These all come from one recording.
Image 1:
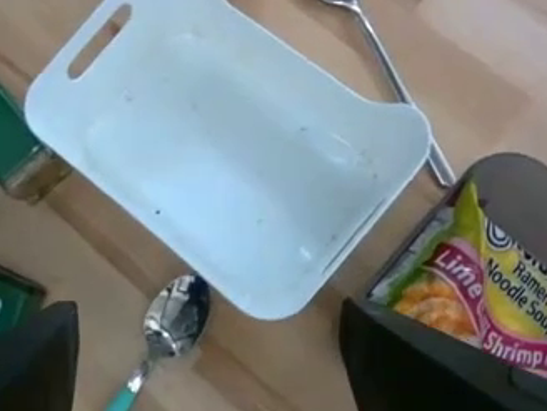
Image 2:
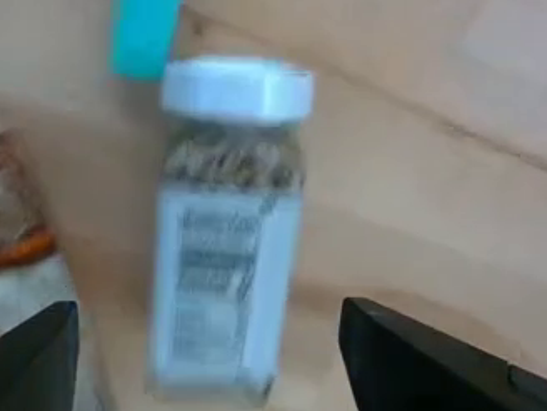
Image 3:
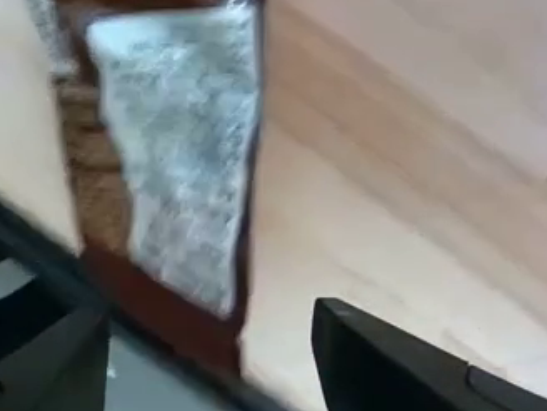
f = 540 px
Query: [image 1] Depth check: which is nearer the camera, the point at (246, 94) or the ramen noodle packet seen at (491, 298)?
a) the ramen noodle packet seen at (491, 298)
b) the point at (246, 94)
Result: a) the ramen noodle packet seen at (491, 298)
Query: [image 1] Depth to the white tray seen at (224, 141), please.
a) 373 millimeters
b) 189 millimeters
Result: a) 373 millimeters
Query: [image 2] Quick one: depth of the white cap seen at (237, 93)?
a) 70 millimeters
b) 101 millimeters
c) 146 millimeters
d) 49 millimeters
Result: c) 146 millimeters
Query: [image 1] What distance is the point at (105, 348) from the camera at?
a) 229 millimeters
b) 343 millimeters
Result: b) 343 millimeters
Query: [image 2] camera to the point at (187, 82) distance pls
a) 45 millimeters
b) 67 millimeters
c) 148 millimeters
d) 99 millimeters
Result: c) 148 millimeters
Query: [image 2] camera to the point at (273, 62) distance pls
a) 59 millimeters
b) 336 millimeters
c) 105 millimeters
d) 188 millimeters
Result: d) 188 millimeters
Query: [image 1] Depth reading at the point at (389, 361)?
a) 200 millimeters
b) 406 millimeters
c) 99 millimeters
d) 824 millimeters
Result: c) 99 millimeters
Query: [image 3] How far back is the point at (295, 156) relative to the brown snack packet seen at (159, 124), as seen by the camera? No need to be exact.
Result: 29 millimeters
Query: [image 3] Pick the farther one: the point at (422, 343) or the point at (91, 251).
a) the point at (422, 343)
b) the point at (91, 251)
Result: b) the point at (91, 251)
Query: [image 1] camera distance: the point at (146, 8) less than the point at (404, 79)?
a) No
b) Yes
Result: b) Yes
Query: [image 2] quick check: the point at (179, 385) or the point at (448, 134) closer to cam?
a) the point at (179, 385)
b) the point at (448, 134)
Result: a) the point at (179, 385)
